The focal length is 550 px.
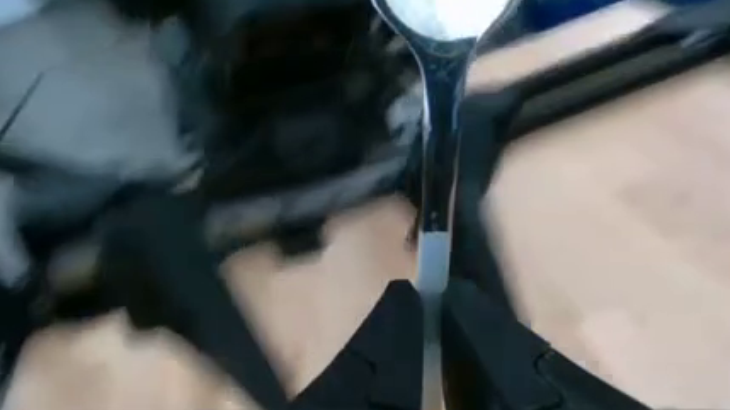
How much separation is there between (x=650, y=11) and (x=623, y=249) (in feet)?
1.175

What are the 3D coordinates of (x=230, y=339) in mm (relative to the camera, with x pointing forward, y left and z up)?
(139, 34, -34)

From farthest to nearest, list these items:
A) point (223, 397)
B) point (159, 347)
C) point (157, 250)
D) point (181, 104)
1. point (159, 347)
2. point (223, 397)
3. point (181, 104)
4. point (157, 250)

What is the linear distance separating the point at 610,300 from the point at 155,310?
291 mm

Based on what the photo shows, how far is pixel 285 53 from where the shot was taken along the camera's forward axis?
173 millimetres

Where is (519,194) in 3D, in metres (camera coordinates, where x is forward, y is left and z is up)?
(0.451, -0.127, 0.008)

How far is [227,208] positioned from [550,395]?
0.141 metres

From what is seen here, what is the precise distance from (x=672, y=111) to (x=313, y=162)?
1.346 feet

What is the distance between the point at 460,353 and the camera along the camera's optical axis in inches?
3.13

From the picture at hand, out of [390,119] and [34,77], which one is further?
[34,77]

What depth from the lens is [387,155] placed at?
7.82 inches

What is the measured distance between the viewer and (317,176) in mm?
193

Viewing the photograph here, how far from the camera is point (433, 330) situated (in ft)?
0.296

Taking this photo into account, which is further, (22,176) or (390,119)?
(22,176)

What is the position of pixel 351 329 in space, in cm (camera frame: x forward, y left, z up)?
(39.2, 1.0, -8.9)

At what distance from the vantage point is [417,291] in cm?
9.7

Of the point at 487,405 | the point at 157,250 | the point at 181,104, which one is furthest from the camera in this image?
the point at 181,104

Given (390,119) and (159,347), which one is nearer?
(390,119)

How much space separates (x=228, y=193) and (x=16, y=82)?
4.315m

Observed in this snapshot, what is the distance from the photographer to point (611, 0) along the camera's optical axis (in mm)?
2432

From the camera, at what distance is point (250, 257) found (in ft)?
1.583

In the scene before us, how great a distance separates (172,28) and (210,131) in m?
0.046

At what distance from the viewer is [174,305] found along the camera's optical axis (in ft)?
0.474
